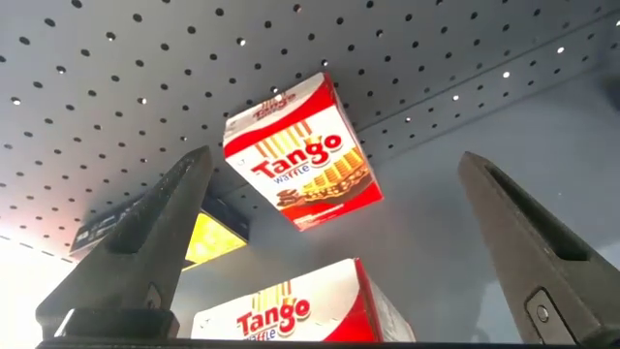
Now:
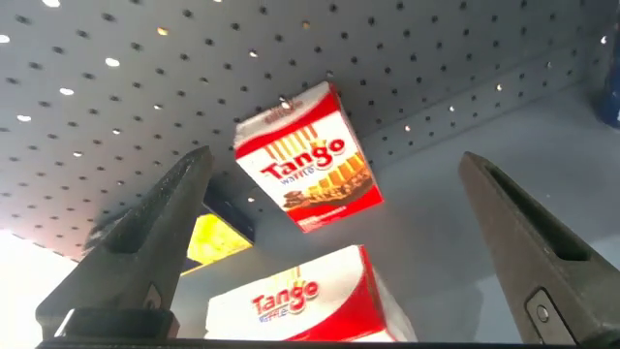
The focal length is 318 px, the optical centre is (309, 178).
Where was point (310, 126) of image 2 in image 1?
[304, 121]
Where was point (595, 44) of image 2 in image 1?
[613, 26]
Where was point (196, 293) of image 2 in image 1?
[190, 293]
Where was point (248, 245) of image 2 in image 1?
[242, 244]
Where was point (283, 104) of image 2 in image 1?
[275, 97]
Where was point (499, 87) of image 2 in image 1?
[507, 75]
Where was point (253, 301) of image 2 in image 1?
[239, 320]
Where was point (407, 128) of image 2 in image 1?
[408, 119]
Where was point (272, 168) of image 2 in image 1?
[264, 166]
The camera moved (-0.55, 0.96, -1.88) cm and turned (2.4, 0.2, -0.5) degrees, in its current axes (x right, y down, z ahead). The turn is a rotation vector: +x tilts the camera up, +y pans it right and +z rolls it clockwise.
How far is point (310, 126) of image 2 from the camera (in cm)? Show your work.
Match in image 1: (304, 121)
Lens distortion: small
Without the rotation = (304, 121) rotated by (-2.4, -0.2, 0.5) degrees = (303, 135)
Shift in y = 135 - 126 = 9 px, too small to triangulate
Depth by eye ≈ 26.1 cm
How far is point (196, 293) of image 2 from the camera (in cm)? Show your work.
Match in image 1: (190, 293)
Lens distortion: small
Without the rotation = (190, 293) rotated by (-2.4, -0.2, 0.5) degrees = (186, 307)
Shift in y = 307 - 293 = 14 px
Pixels from centre = 307 - 178 = 129 px
Depth = (focal length × move down - pixels from centre × move ahead) / shift = (318 × 0.96 - 129 × (-1.88)) / 14 = (305.28 - (-242.52)) / 14 = 547.8 / 14 = 39.1 cm
